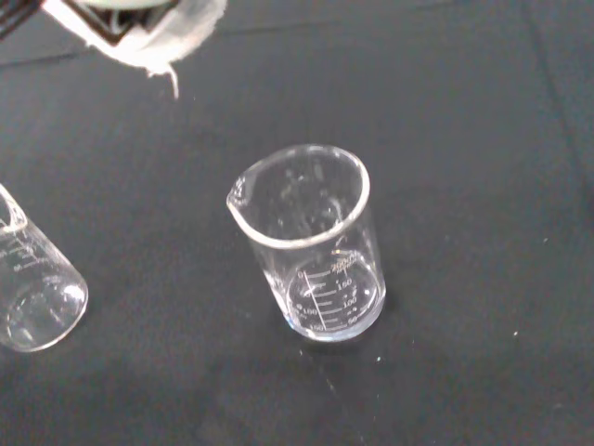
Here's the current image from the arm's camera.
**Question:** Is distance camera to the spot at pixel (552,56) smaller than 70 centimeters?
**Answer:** yes

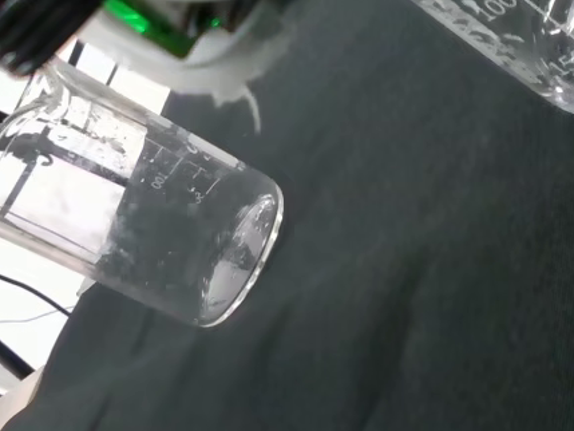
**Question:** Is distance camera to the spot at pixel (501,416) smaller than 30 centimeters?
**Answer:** yes

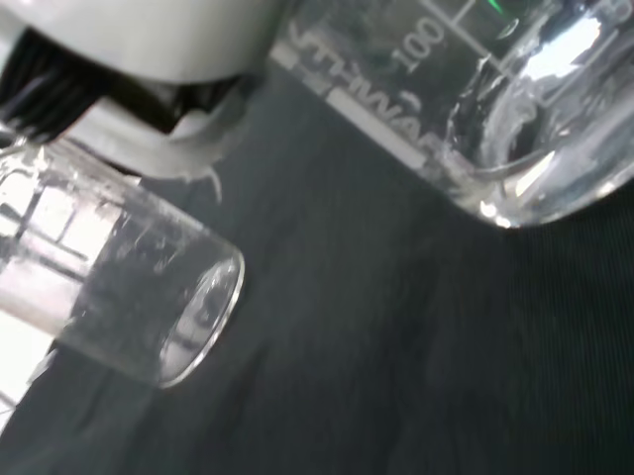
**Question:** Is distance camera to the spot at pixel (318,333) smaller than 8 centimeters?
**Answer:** no

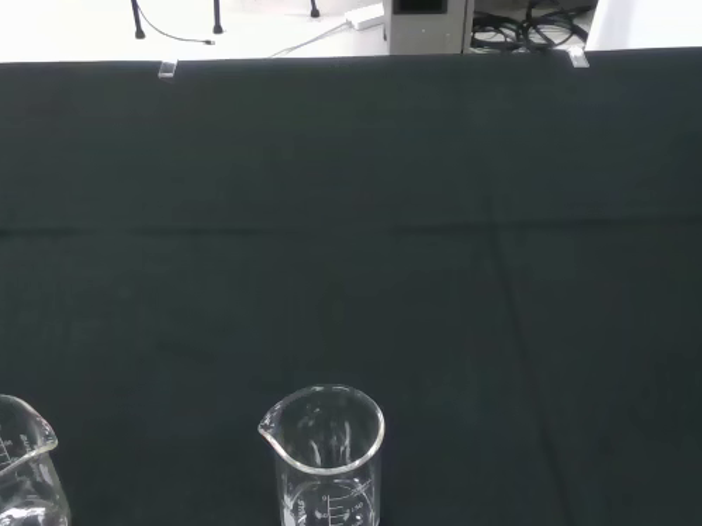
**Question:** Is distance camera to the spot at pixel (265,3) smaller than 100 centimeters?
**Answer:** no

